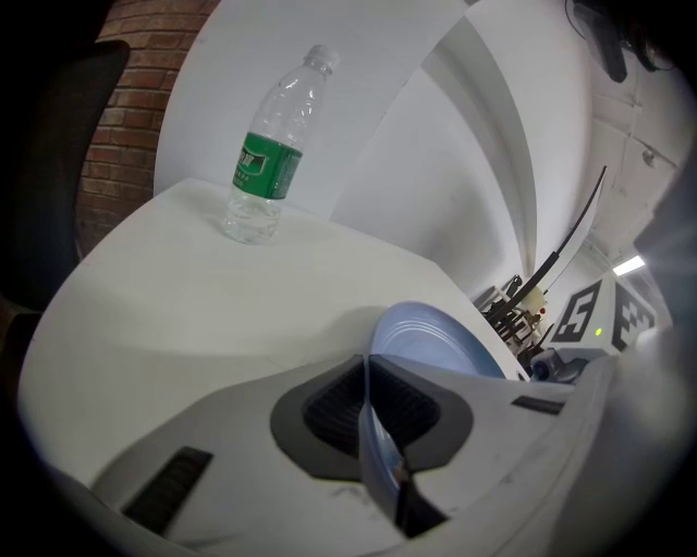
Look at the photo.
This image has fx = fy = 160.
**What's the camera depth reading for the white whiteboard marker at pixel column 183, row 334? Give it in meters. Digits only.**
not in frame

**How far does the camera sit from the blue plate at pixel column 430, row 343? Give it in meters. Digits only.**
0.198

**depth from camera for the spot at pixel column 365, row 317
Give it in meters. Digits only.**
0.201

